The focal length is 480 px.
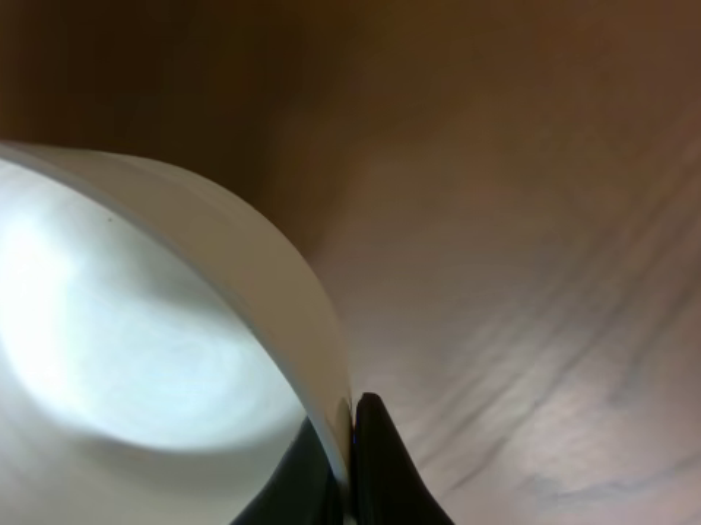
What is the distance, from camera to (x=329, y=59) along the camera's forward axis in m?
0.161

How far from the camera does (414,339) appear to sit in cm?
18.3

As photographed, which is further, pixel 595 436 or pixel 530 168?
pixel 595 436

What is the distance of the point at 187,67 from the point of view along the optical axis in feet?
0.539

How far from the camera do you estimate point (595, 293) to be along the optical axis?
0.574 ft

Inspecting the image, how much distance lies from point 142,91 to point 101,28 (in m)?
0.025

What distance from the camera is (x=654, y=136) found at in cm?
16.1

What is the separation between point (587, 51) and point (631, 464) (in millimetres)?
159

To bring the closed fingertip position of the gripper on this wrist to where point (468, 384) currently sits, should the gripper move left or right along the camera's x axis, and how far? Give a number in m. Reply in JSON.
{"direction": "right", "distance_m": 0.048}

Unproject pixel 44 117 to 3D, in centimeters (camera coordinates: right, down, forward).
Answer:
(-11.3, -5.4, 17.1)

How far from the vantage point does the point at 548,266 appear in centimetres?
17.4

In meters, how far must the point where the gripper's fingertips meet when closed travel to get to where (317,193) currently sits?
0.098

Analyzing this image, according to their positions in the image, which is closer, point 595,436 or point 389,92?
point 389,92

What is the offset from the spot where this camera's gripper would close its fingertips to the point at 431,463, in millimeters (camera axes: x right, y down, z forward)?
(35, 49, 101)

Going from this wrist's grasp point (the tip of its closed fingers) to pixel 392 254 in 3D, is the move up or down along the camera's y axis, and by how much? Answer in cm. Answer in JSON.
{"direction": "up", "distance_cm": 3.7}

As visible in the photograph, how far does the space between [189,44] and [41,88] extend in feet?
0.190

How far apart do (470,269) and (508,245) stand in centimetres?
1.6

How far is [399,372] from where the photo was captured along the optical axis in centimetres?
18.7

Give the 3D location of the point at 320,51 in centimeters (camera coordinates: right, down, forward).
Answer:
(-1.0, -7.2, 16.1)

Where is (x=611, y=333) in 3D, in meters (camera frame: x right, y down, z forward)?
(0.098, 0.027, 0.178)

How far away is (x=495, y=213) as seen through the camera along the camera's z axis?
170 mm

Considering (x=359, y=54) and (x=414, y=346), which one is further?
(x=414, y=346)

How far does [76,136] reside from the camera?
17.2 centimetres

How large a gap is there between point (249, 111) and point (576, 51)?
11.2 cm
